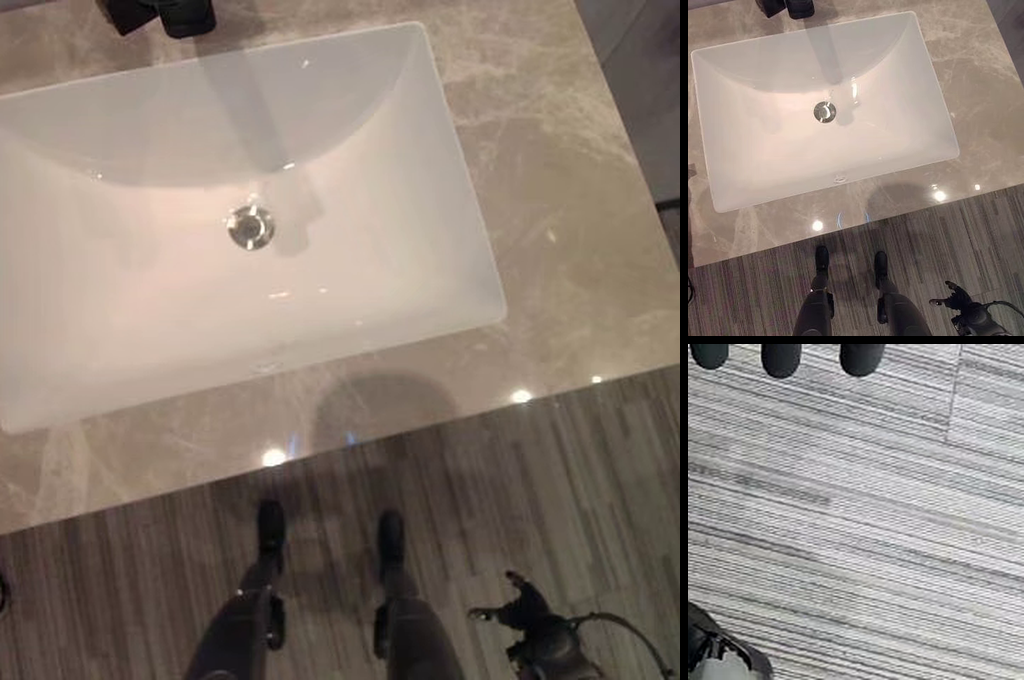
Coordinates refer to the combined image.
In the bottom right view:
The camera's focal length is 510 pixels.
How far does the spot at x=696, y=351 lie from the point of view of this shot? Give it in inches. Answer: 6.8 in
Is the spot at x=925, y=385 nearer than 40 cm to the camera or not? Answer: no
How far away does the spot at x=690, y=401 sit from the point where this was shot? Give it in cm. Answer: 57.1 cm
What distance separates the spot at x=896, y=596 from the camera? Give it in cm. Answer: 60.4 cm
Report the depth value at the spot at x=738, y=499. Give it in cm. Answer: 56.9 cm
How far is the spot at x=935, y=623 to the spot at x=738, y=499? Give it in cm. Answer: 25.9 cm
